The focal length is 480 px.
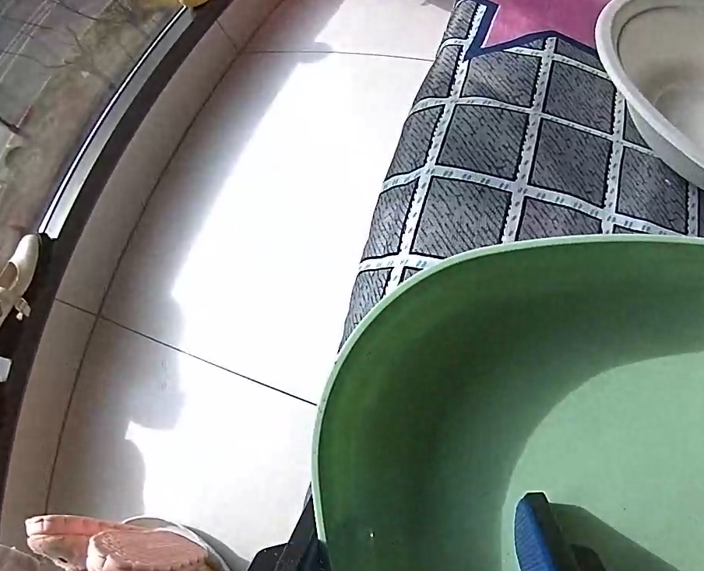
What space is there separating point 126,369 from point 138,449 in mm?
164

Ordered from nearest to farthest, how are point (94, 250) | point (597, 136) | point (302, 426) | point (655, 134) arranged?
point (655, 134) < point (597, 136) < point (302, 426) < point (94, 250)

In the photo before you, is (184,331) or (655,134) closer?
(655,134)

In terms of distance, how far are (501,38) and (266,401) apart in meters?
0.693

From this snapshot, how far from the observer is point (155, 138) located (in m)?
1.005

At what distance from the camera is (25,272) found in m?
0.770

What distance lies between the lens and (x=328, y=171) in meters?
0.911

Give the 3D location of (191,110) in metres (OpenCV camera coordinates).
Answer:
(-0.396, -0.439, 1.072)

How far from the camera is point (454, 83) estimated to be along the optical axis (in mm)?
216

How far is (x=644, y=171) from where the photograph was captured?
0.180 m

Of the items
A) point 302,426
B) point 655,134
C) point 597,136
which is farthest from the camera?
point 302,426

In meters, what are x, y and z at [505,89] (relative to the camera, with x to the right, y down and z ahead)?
(0.068, -0.096, 0.205)

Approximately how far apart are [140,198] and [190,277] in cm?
26.9

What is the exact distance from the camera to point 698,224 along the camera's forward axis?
167mm

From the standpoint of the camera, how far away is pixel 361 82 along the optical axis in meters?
0.978

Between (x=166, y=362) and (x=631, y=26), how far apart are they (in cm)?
89.3

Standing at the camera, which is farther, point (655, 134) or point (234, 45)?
point (234, 45)

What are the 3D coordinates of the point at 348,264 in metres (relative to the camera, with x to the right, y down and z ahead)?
(-0.007, -0.037, 0.833)

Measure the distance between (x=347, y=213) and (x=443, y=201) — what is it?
0.681 m

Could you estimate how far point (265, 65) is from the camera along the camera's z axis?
1083 mm

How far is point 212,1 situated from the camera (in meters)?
1.001

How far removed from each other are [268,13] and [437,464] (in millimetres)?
1354
